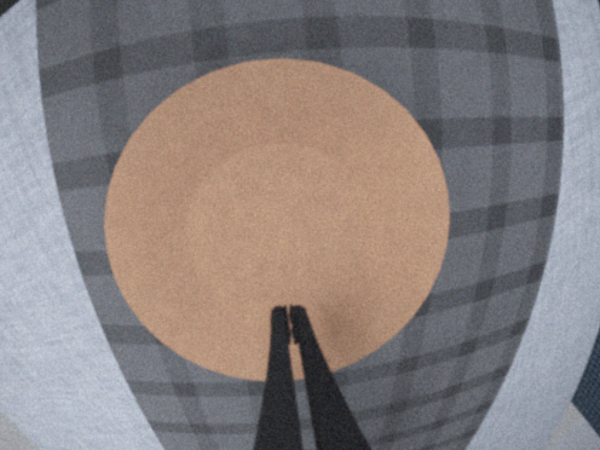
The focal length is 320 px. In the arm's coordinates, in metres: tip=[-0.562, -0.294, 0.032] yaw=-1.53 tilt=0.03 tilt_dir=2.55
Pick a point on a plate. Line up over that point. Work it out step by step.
Plate: at (276, 214)
Going straight down, the gripper lands at: (276, 227)
Gap right in the image: about 0.000 m
Gap up in the image: about 0.007 m
Image right, in the arm's axes = (cos(yaw), sin(yaw)) = (cos(-1.53), sin(-1.53)) = (0.041, -0.999)
Image up, in the arm's axes = (-sin(yaw), cos(yaw)) = (0.999, 0.041)
Move = gap right * image right + gap up * image up = 0.000 * (0.041, -0.999) + 0.007 * (0.999, 0.041) = (0.007, 0.000) m
Goal = tip + move = (-0.562, -0.294) + (0.007, 0.000) = (-0.555, -0.294) m
Distance to move = sqrt(0.007^2 + 0.000^2) = 0.007 m
Already lined up (within 0.02 m)? 0.007 < 0.02, so yes
